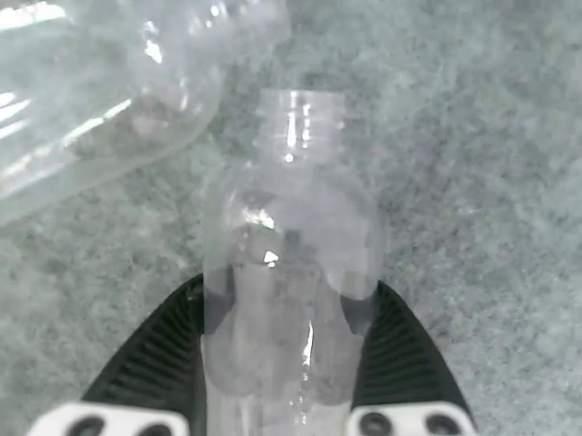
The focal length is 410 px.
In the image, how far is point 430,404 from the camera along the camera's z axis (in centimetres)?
8.2

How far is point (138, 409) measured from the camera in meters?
0.08

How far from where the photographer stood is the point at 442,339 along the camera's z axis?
5.87 inches

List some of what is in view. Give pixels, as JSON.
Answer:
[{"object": "clear bottle", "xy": [291, 236]}]

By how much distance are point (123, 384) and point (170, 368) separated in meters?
0.01

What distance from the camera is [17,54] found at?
0.11 metres

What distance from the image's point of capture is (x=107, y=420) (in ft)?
0.24

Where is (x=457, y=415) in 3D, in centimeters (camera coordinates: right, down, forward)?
(3.0, 3.7, 7.8)

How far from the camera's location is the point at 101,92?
11.5 centimetres

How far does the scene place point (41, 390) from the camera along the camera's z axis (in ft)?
0.45

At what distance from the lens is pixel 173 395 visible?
86 millimetres

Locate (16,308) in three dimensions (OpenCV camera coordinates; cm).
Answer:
(-8.8, 2.8, 12.9)

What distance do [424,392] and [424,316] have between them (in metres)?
0.06

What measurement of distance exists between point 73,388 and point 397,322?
0.11 m
